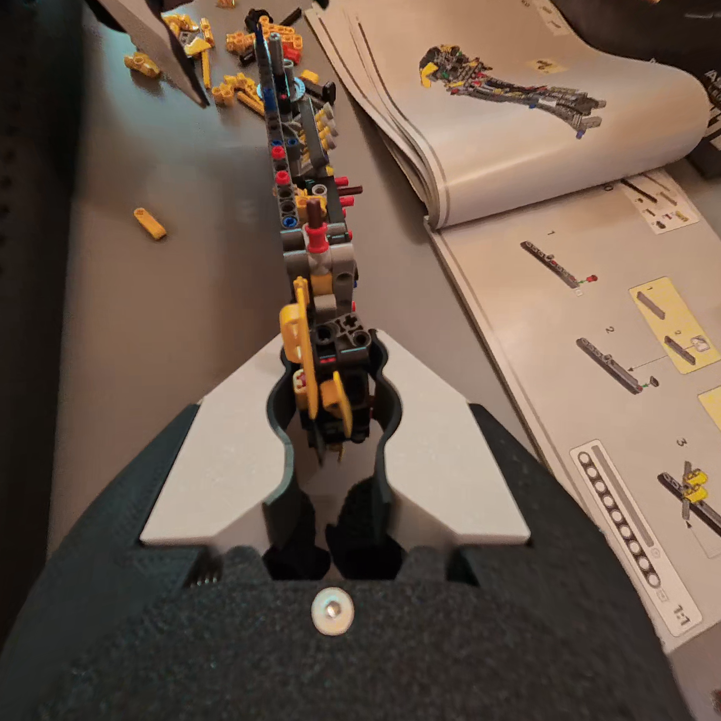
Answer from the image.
> How far off is the point at (19, 275) from whoever took this picture? Answer in millimetres.
190
> From the viewpoint of this shot, is the point at (542, 508) under 29 mm away? Reply YES or NO.
NO
> What's the straight distance from the point at (642, 503) over to the point at (312, 60)? Answer in millimetres.
391
> What's the range from the camera to the point at (71, 291)? Answer in millimetres.
210
> Tell me how far into the scene the point at (312, 60) sits, measured from the camera. Answer in millimetres.
295
> Length of the straight line joining the point at (488, 378) and the point at (542, 508)? Answer in millimetres.
157
> What's the depth to the point at (642, 503)? Answer in millimetres.
201
